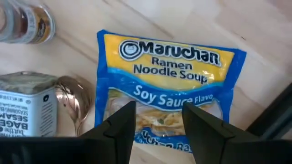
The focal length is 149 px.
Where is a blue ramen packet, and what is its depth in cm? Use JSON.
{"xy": [165, 95], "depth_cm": 13.2}
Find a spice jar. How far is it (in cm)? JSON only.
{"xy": [25, 20], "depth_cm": 12.5}
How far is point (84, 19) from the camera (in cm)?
15.8
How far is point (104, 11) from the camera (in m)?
0.154
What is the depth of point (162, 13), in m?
0.151
